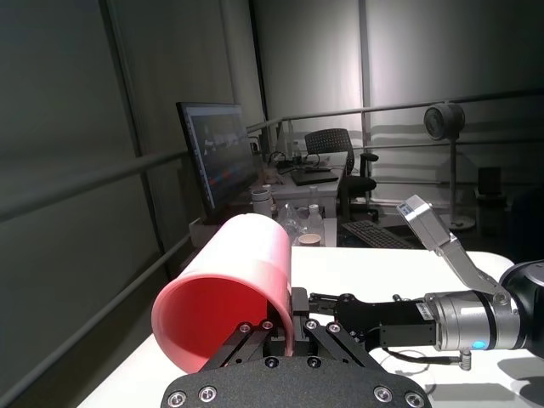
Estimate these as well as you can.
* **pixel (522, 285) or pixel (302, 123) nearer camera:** Pixel (522, 285).
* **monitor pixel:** (217, 153)
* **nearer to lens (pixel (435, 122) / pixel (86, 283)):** Pixel (86, 283).
